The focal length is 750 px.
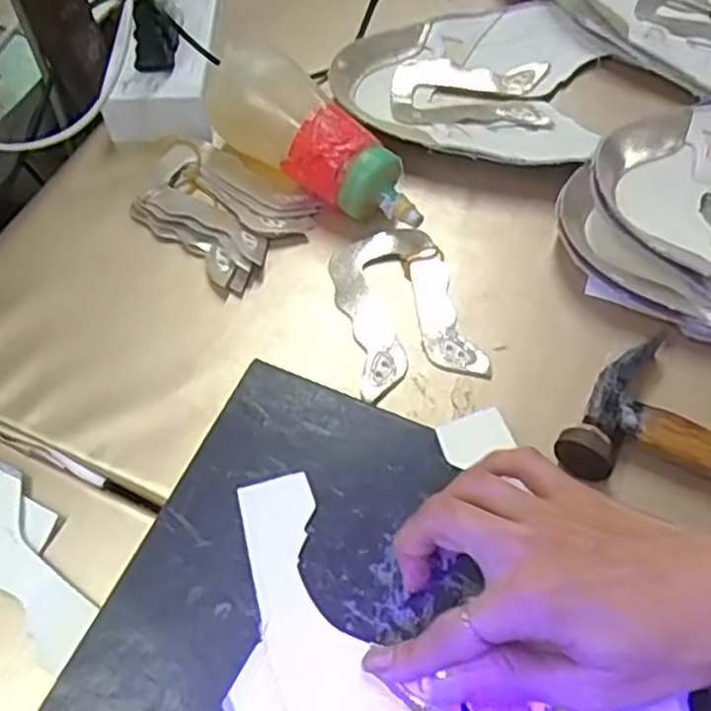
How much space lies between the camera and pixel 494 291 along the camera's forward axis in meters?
0.440

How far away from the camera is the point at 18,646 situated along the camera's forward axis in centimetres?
35.6

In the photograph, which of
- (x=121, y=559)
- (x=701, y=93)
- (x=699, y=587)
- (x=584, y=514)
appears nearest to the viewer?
(x=699, y=587)

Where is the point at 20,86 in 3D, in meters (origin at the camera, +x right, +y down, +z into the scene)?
(-0.224, -0.180, 0.498)

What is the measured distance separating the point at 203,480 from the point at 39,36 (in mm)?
325

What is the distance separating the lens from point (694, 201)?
1.495 ft

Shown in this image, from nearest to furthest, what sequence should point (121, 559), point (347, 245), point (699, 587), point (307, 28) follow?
point (699, 587), point (121, 559), point (347, 245), point (307, 28)

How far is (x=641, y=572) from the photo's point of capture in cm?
27.8

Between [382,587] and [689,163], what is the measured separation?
0.323 metres

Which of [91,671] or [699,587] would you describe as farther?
[91,671]

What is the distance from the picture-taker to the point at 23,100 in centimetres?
49.8

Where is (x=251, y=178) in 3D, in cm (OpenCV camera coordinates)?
(-6.8, -11.5, 48.6)

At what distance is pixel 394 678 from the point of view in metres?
0.308

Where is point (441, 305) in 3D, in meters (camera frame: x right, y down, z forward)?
(0.050, -0.029, 0.435)

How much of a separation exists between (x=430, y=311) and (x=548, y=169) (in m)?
0.123

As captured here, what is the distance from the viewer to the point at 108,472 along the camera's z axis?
39.6cm

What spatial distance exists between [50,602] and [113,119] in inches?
12.14

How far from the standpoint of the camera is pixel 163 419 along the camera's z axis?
40.6 cm

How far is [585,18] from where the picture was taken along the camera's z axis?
539mm

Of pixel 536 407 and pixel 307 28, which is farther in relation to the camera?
pixel 307 28

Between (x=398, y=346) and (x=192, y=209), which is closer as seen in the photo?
(x=398, y=346)

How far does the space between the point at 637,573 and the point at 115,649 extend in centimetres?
22.2
